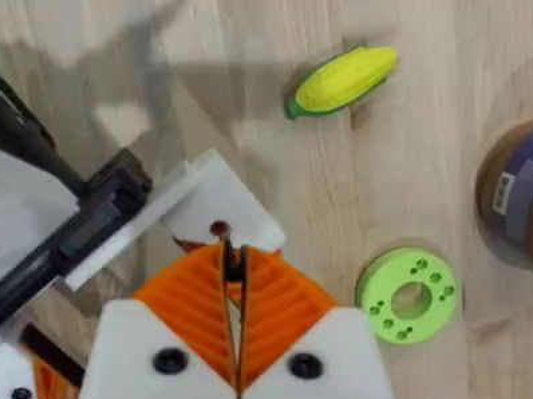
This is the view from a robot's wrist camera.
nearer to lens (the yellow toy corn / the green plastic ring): The yellow toy corn.
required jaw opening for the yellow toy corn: 1.3 inches.
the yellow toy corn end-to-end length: 3.6 inches.
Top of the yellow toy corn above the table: 1.3 inches.
